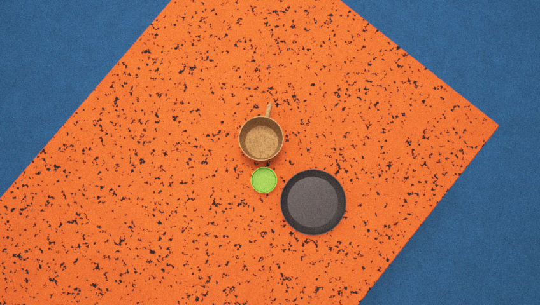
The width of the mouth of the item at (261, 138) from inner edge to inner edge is 91 mm.
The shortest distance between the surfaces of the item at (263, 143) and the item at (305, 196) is 62 mm.
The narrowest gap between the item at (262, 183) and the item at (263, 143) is 15 mm.
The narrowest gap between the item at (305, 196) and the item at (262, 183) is 17 mm.
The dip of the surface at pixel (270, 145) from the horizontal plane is 0°.
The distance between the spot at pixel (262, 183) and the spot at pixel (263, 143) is 91 mm.
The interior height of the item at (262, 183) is 18 mm.
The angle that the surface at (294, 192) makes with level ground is 0°.
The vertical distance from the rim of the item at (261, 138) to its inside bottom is 75 mm.
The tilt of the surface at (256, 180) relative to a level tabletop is 0°.
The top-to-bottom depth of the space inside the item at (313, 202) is 13 mm.
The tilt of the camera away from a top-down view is 4°.
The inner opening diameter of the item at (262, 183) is 55 mm.
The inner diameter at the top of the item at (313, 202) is 143 mm.
